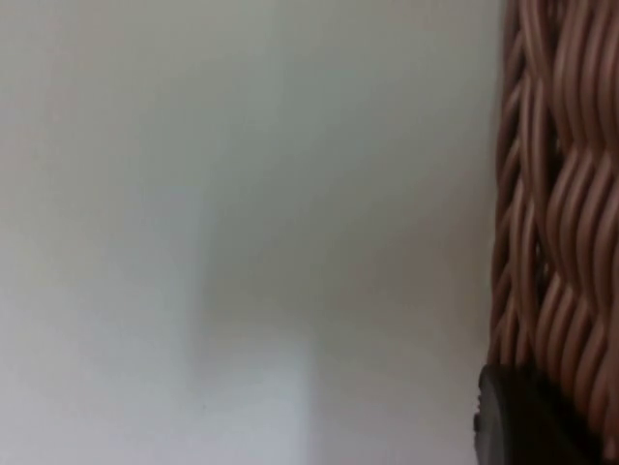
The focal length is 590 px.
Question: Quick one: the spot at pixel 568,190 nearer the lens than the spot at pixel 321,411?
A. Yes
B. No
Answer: A.

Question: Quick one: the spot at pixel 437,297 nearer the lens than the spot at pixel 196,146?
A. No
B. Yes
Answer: A.

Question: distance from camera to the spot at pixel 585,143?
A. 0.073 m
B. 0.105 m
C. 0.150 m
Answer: B.

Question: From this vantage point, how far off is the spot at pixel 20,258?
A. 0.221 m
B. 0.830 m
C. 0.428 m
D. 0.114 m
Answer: D.

